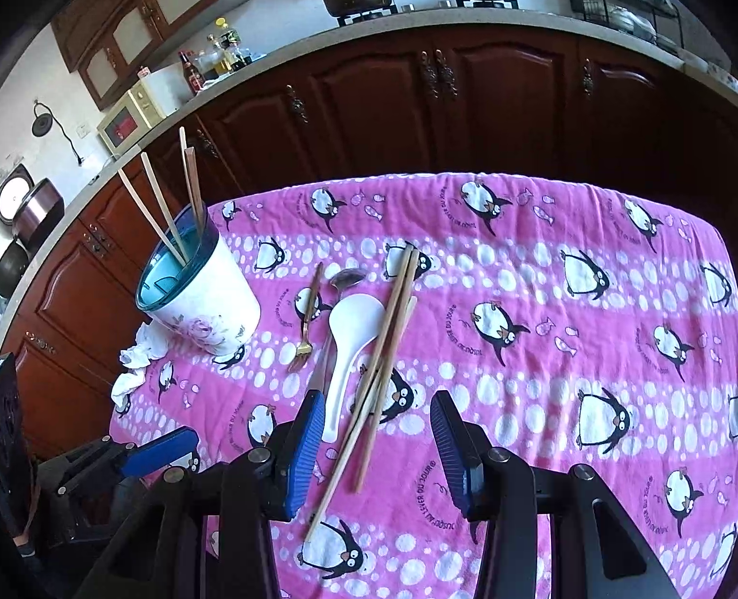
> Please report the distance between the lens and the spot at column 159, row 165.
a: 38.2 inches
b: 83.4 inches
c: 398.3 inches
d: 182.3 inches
a: 38.2 inches
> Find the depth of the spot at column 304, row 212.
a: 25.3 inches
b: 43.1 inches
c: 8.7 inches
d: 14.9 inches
d: 14.9 inches
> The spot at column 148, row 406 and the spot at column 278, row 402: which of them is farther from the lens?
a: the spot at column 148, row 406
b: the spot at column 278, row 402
a: the spot at column 148, row 406
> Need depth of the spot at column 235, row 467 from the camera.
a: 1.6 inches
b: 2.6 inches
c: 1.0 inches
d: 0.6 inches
b: 2.6 inches
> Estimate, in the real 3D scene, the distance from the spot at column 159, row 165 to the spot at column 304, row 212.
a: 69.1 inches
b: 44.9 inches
b: 44.9 inches
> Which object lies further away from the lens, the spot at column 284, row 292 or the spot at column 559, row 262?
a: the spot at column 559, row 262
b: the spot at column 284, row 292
b: the spot at column 284, row 292
